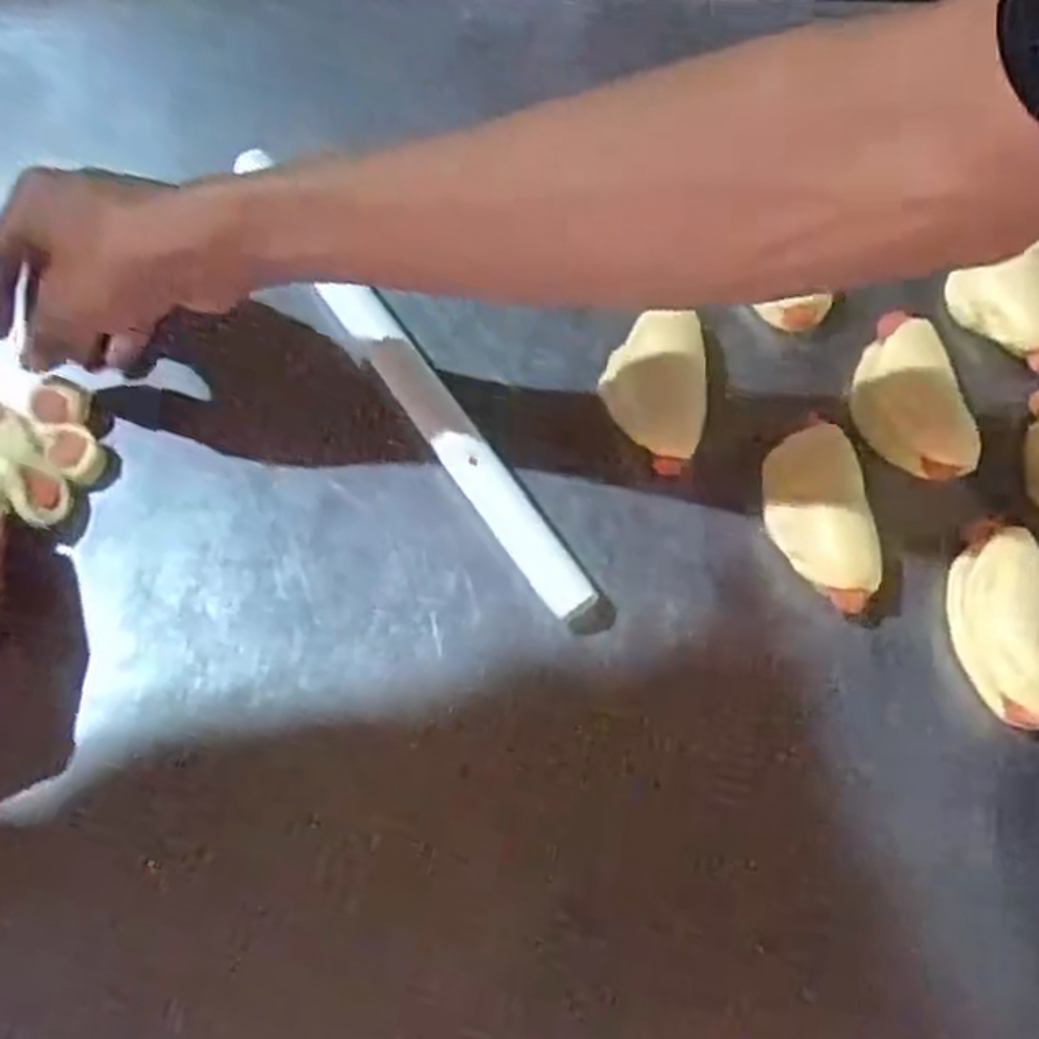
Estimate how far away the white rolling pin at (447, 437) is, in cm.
52.2
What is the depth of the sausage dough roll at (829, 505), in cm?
48.7
